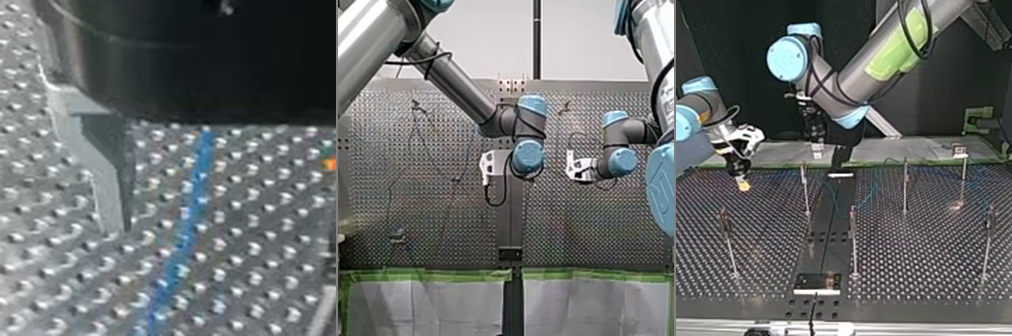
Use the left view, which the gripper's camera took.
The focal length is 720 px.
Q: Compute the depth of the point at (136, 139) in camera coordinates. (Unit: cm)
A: 45.4
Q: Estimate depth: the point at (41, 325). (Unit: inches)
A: 14.3
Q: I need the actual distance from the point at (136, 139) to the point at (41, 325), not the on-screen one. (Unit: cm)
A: 13.9
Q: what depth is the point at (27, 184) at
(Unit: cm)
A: 42.6
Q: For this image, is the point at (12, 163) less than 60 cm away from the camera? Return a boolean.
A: True
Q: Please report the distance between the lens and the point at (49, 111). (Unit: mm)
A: 465
